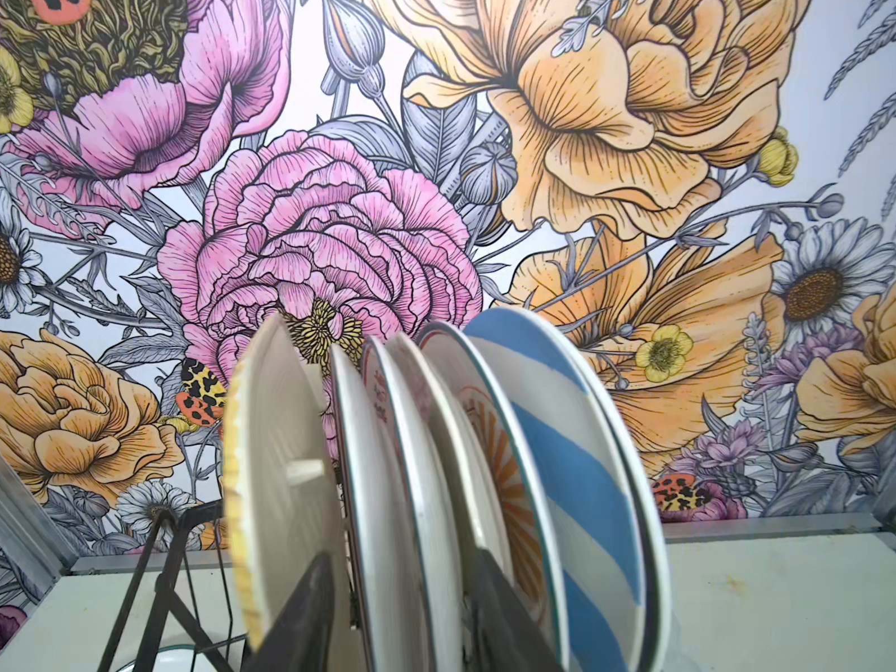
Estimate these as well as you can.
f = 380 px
Would the hand remain short of the plate at (x=544, y=605) following a 0.01 m forward move along its axis? True or false? Answer: true
Sideways adjustment for the plate at (x=544, y=605)? Answer: right: 0.053 m
need the TCP aimed at the plate at (x=544, y=605), camera frame up or down? Answer: down
